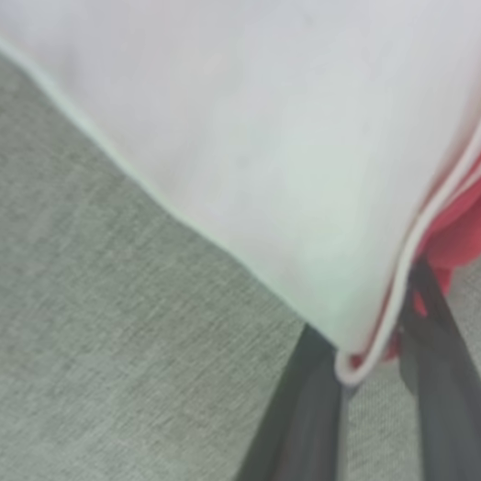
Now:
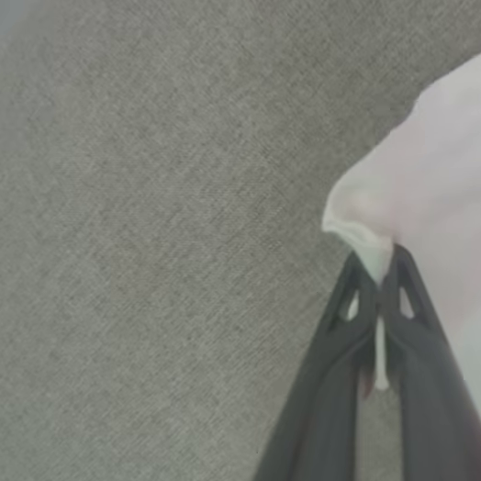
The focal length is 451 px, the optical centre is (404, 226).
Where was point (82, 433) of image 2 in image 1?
out of view
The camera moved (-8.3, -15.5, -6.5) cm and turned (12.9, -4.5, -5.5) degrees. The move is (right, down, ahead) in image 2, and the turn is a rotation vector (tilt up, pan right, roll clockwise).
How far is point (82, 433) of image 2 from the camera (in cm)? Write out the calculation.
Same point in image 1: out of view, so can't triangulate
Estimated depth ≈ 16.8 cm
